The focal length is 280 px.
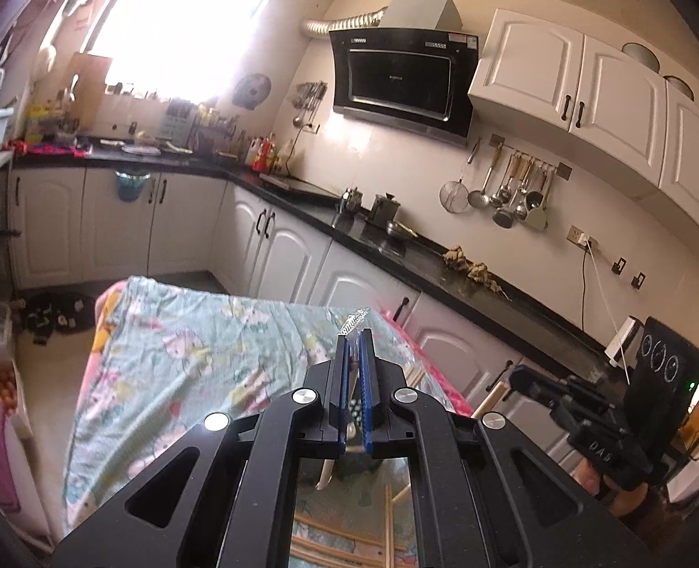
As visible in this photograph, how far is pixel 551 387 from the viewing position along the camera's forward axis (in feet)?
0.528

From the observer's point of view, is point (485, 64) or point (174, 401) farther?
point (485, 64)

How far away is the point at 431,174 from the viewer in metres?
1.328

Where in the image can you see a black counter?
(437, 261)

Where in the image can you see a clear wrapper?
(357, 321)

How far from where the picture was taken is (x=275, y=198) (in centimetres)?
116.9

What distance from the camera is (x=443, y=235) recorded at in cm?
134.0

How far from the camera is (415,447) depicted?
66 millimetres

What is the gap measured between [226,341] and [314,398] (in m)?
0.513

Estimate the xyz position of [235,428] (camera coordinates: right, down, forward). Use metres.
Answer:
(-0.031, 0.040, 0.065)

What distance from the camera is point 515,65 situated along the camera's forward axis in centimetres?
73.4

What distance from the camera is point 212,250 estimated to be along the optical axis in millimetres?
1566

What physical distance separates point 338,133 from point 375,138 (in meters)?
0.288

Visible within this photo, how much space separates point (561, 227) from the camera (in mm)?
1001

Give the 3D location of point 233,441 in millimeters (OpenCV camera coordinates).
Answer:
(-30, 42, 61)

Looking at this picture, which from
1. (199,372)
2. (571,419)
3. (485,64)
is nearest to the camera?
(571,419)

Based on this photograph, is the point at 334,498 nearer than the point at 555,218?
Yes

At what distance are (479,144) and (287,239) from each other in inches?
41.18

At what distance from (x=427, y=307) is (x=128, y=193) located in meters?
1.335
